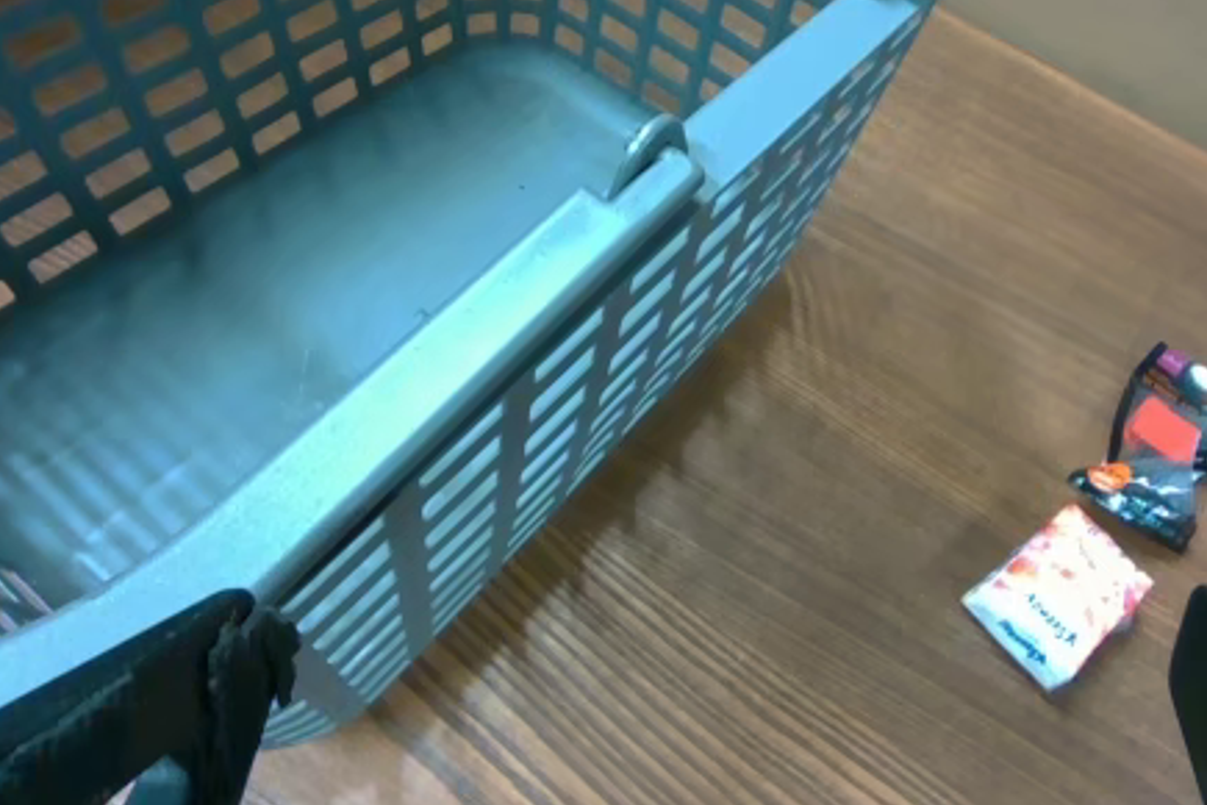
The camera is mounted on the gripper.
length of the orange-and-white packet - 2.8 inches
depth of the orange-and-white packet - 15.9 inches
